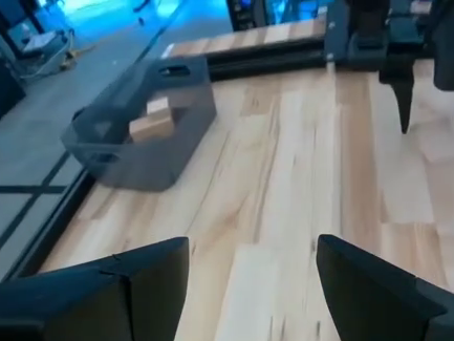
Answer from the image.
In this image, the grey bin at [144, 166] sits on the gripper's left.
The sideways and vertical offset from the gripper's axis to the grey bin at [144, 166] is 0.100 metres to the left and 0.051 metres down.
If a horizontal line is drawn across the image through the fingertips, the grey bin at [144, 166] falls above it.
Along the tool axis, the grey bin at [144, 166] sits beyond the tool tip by 0.287 metres.
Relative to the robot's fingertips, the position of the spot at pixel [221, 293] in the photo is lower.
